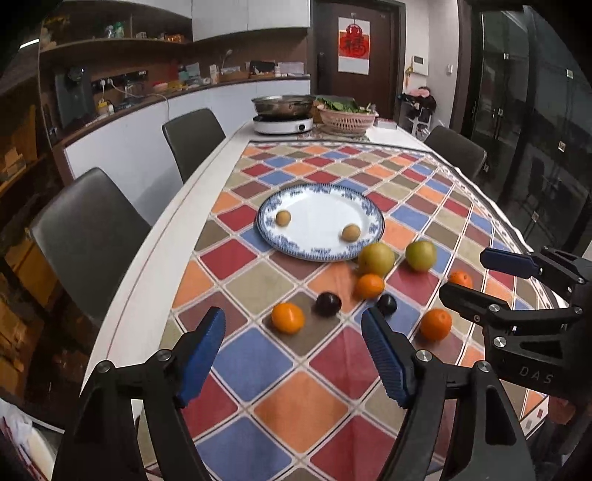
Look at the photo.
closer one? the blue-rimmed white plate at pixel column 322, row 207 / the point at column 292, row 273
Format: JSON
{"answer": "point at column 292, row 273"}
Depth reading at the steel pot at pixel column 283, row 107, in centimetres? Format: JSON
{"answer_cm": 72.2}
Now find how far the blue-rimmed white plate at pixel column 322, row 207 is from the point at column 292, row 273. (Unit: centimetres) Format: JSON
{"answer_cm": 16.6}
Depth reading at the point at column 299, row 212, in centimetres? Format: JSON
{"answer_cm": 40.9}
